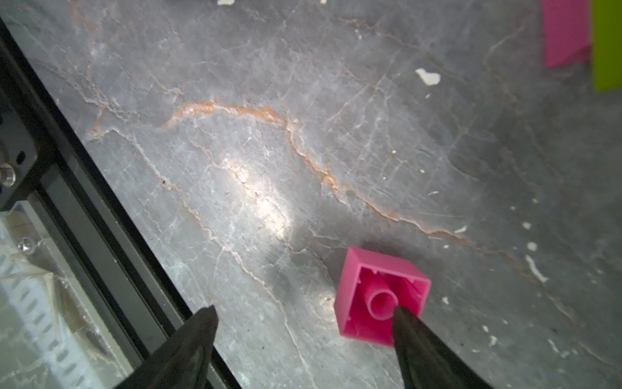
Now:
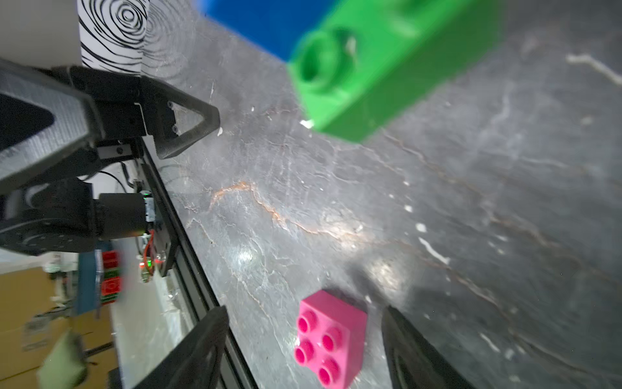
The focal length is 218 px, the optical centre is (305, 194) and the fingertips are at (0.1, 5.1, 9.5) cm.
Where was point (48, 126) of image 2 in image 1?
out of view
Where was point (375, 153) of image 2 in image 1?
[512, 157]
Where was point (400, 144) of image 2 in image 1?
[545, 159]
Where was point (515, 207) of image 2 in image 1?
[621, 251]
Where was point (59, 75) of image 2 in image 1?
out of view
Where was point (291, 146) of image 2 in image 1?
[389, 95]
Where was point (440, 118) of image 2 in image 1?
[596, 151]
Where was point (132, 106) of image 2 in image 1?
out of view
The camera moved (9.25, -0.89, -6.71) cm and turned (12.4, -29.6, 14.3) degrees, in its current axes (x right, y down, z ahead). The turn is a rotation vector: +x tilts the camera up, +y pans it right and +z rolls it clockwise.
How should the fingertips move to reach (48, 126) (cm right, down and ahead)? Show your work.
Same point in image 1: out of view, so can't triangulate
Depth ≈ 9.2 cm
Right of the camera ≈ -10.9 cm
Down from the camera ≈ -2.7 cm
From the fingertips = (right, down, depth) - fingertips = (-10.9, -2.7, 9.2) - (0.1, 5.1, 9.5) = (-11.0, -7.8, -0.3) cm
Is that point where the fingertips would close? no
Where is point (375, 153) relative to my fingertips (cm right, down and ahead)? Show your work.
Same point in image 1: (512, 157)
Lens distortion: small
With the camera's turn undone = (512, 157) rotated by (-12.4, 29.6, -14.3) degrees = (914, 54)
Parallax in x = 914 - 375 = 539 px
Pixels from centre = 914 - 305 = 609 px
Depth = (focal length · move right - pixels from centre · move ahead) / parallax = (218 · 9.25 - 609 · (-6.71)) / 539 = (2016.5 - (-4086.39)) / 539 = 6102.89 / 539 = 11.3 cm
Right of the camera ≈ 3.6 cm
Down from the camera ≈ -1.9 cm
From the fingertips = (right, down, depth) - fingertips = (3.6, -1.9, 11.3) - (0.1, 5.1, 9.5) = (3.5, -7.0, 1.8) cm
Is that point where the fingertips would close? no
